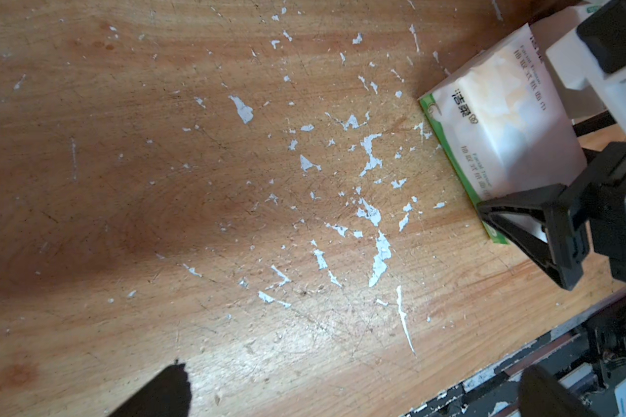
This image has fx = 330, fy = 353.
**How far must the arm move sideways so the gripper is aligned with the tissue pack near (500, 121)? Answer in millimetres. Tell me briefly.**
Something like 113 mm right.

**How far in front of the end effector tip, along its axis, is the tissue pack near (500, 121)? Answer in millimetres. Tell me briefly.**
About 179 mm.

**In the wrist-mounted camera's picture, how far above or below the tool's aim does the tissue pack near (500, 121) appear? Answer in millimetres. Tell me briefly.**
Nudge it 21 mm up.

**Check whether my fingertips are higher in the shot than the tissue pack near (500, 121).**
No.

